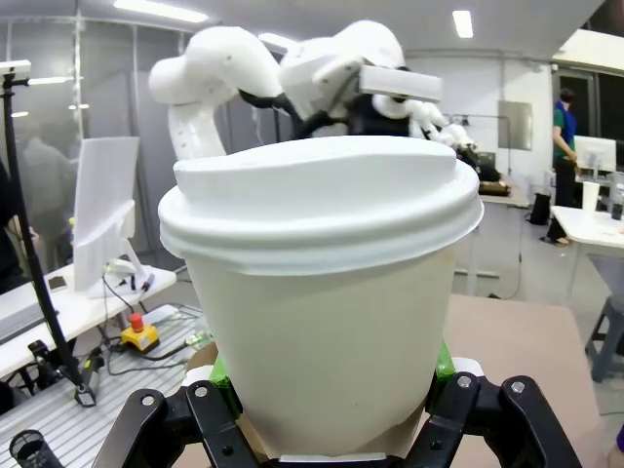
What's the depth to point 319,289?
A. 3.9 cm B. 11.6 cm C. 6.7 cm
C.
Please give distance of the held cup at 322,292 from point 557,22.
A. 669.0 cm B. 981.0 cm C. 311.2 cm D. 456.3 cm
D.
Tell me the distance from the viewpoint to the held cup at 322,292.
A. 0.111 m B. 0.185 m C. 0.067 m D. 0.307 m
C.
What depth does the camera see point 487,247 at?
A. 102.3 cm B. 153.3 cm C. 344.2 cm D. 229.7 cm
C.
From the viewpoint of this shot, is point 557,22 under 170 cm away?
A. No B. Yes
A.
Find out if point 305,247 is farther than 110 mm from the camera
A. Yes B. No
B.
